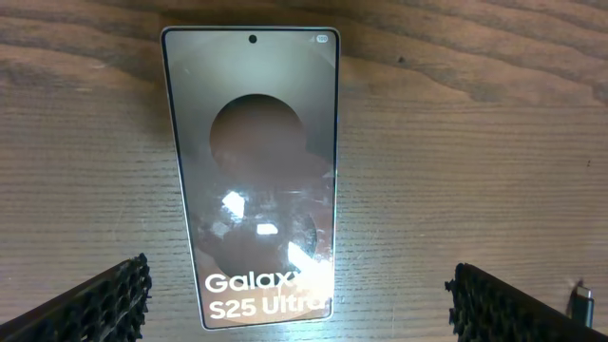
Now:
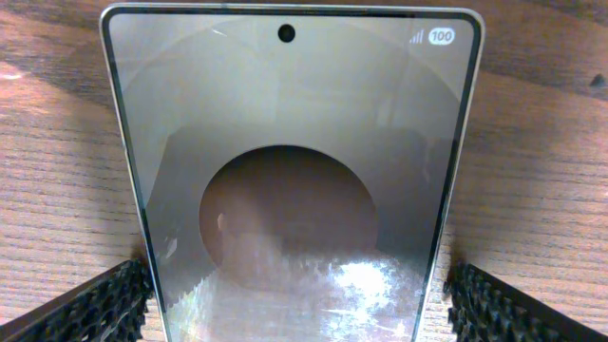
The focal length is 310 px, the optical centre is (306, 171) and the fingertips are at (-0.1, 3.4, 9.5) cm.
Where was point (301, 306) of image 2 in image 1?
[268, 191]
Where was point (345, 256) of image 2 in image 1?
[291, 156]
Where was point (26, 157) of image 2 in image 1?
[100, 115]
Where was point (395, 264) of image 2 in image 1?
[317, 159]
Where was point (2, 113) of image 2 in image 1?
[89, 88]
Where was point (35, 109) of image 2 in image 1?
[110, 85]
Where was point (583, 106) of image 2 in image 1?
[398, 73]
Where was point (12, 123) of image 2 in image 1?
[95, 94]
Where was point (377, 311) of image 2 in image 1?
[311, 190]
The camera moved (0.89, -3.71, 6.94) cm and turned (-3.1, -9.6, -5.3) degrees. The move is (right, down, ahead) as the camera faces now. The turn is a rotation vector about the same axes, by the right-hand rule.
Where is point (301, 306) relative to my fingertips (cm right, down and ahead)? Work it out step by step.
Same point in image 1: (268, 191)
Lens distortion: small
Corrected for the turn = (268, 191) rotated by (3.1, 9.6, 5.3) degrees = (319, 173)
Shift in y = 173 - 306 = -133 px
Pixels from centre = 173 - 171 = 2 px
Depth = (focal length * move down - pixels from centre * move ahead) / shift = (310 * (-3.71) - 2 * 6.94) / (-133) = (-1150.1 - 13.88) / (-133) = -1163.98 / (-133) = 8.8 cm
Right of the camera = (x - centre x) * depth / focal length = (301 - 306) * 8.8 / 310 = -0.1 cm
Down from the camera = (y - centre y) * depth / focal length = (306 - 171) * 8.8 / 310 = 3.8 cm
Offset = (right, down, depth) - fingertips = (-0.1, 3.8, 8.8) - (-0.1, 3.4, 9.5) = (0.0, 0.4, -0.7) cm
If I closed now, would that point be between the fingertips? yes
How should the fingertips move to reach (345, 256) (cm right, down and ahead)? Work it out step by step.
Same point in image 1: (291, 156)
Lens distortion: small
Corrected for the turn = (291, 156) rotated by (3.1, 9.6, 5.3) degrees = (345, 140)
Shift in y = 140 - 256 = -116 px
Pixels from centre = 140 - 171 = -31 px
Depth = (focal length * move down - pixels from centre * move ahead) / shift = (310 * (-3.71) - (-31) * 6.94) / (-116) = (-1150.1 - (-215.14)) / (-116) = -934.96 / (-116) = 8.1 cm
Right of the camera = (x - centre x) * depth / focal length = (345 - 306) * 8.1 / 310 = 1.0 cm
Down from the camera = (y - centre y) * depth / focal length = (256 - 171) * 8.1 / 310 = 2.2 cm
Offset = (right, down, depth) - fingertips = (1.0, 2.2, 8.1) - (-0.1, 3.4, 9.5) = (1.1, -1.2, -1.4) cm
If I closed now, would that point be between the fingertips? maybe
